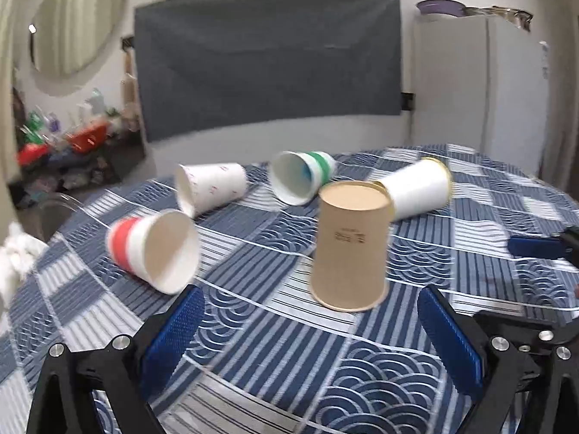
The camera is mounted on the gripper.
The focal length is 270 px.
Prompt: If the robot kept only the left half of the image, would the part of the white fridge @ x=481, y=87 still be visible?
Response: No

Prompt: Assuming grippers parked at each side edge of the image and the closer one picks things up, will the left gripper pick up the white fridge @ x=481, y=87?
Response: No

